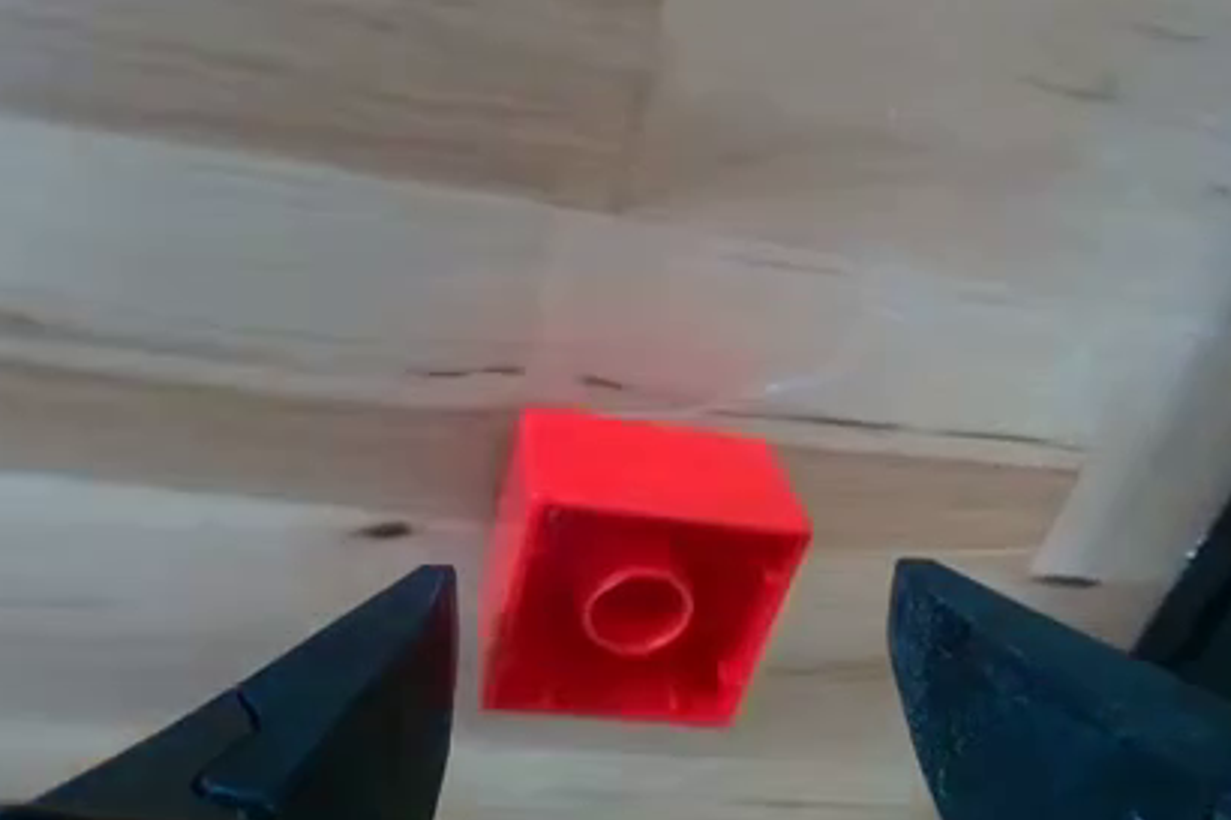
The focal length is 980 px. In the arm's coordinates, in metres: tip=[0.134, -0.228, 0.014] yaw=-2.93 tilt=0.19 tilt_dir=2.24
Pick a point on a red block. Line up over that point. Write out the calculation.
Red block: pixel (650, 533)
Spot straight below the gripper: (680, 585)
Gap right in the picture: about -0.004 m
Gap up in the picture: about 0.007 m
Picture right, in the arm's axes = (cos(yaw), sin(yaw)) = (cos(-2.93), sin(-2.93)) = (-0.978, -0.210)
Picture up, in the arm's axes = (-sin(yaw), cos(yaw)) = (0.210, -0.978)
Move = gap right * picture right + gap up * picture up = -0.004 * (-0.978, -0.210) + 0.007 * (0.210, -0.978) = (0.005, -0.006) m
New position = tip + move = (0.134, -0.228) + (0.005, -0.006) = (0.139, -0.234) m
Length of the move = sqrt(0.005^2 + (-0.006)^2) = 0.008 m
Lined up before the move (within 0.02 m)? 0.008 < 0.02, so yes
